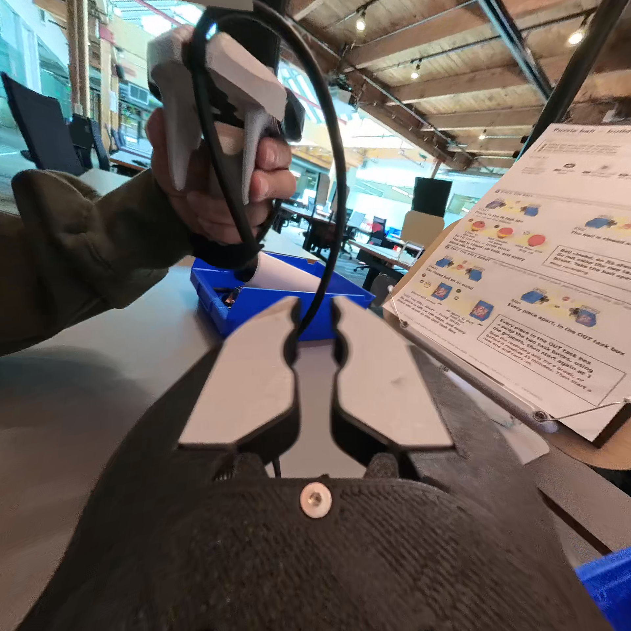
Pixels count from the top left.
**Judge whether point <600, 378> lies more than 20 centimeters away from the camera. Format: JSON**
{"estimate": true}

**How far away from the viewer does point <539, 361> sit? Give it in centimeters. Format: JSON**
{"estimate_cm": 30.9}

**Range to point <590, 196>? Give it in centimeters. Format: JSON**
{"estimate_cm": 36.5}

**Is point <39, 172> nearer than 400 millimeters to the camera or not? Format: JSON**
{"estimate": true}

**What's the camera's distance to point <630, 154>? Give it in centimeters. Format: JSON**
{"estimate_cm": 36.8}

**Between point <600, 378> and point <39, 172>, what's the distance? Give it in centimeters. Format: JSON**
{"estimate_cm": 53.9}

